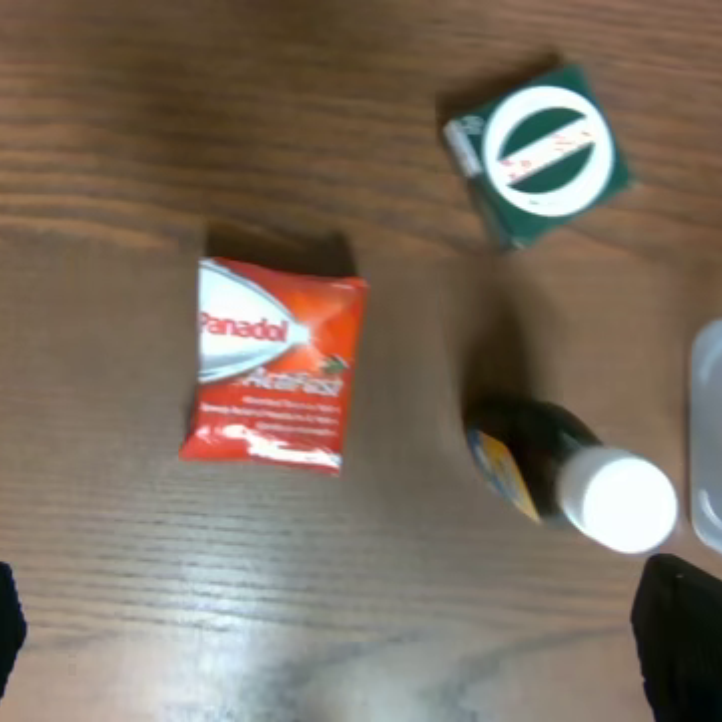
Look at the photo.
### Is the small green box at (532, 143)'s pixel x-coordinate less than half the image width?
no

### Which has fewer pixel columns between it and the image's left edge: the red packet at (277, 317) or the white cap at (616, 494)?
the red packet

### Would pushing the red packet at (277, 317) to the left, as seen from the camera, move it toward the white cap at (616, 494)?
no

